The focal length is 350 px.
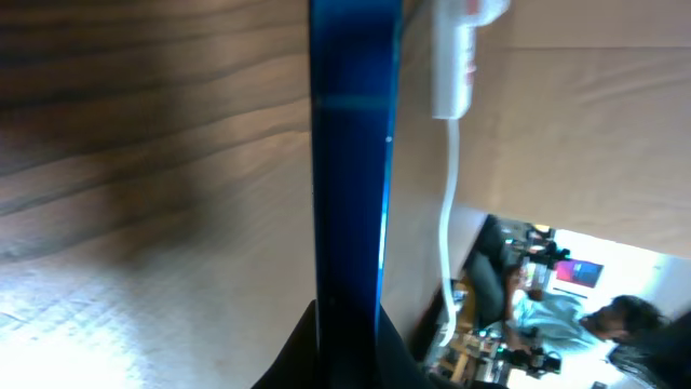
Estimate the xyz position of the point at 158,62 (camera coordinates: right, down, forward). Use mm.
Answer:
(-72, -50, 132)

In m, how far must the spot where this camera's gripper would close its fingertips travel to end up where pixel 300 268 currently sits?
0.148

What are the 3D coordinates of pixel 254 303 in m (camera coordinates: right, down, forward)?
(-0.055, 0.064, 0.206)

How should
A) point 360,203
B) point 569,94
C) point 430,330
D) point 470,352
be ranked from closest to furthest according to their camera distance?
point 360,203, point 430,330, point 569,94, point 470,352

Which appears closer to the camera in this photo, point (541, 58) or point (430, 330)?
point (430, 330)

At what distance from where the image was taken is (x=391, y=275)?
0.389 m

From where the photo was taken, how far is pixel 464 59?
1.223ft

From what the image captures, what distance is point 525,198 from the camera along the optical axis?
852 mm

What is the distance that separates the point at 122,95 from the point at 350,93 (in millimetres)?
112

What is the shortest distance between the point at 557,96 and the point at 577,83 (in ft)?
0.133

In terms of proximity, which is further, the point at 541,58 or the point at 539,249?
the point at 539,249

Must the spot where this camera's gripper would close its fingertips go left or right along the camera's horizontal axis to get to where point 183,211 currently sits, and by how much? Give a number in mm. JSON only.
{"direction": "left", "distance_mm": 71}

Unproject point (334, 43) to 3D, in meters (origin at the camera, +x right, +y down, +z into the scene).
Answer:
(-0.002, -0.020, 0.046)

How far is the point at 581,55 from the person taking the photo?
657mm

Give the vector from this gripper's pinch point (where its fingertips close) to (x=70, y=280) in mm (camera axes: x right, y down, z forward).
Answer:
(-96, -4, 26)

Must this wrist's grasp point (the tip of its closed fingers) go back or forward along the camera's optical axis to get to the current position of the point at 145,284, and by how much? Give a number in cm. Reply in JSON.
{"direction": "forward", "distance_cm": 4.9}

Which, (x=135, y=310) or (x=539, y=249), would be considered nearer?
(x=135, y=310)

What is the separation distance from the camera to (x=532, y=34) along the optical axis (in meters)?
0.688

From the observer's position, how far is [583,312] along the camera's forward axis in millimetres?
1876

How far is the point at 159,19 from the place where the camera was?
0.423 feet

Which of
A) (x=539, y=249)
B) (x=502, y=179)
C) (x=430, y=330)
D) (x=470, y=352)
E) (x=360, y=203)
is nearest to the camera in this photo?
(x=360, y=203)

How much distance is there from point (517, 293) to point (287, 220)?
1859 mm

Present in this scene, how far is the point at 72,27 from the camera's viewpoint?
0.354ft

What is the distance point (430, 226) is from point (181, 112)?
39.1 cm

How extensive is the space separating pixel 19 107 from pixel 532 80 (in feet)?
2.675

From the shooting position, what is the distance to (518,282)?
1.793 metres

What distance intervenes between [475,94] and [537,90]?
26.6 cm
